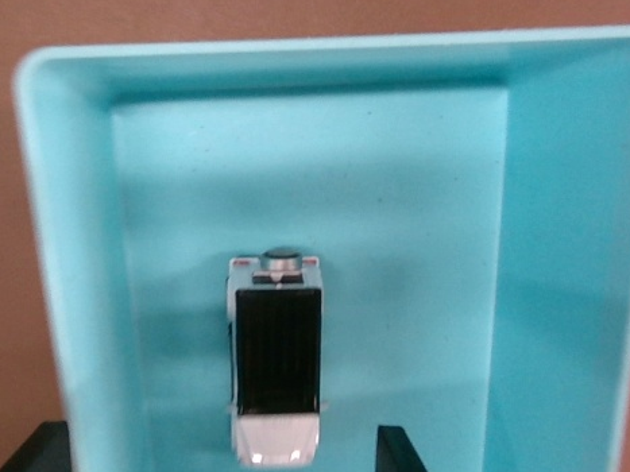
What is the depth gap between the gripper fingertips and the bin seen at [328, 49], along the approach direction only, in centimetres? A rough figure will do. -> About 4 centimetres.
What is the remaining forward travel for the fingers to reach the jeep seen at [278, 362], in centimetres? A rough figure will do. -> About 10 centimetres.
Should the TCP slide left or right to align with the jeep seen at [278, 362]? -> Right.
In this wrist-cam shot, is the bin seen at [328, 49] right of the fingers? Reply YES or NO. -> YES.
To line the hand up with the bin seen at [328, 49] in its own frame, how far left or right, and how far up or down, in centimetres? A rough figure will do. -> 3 centimetres to the right, 13 centimetres up.
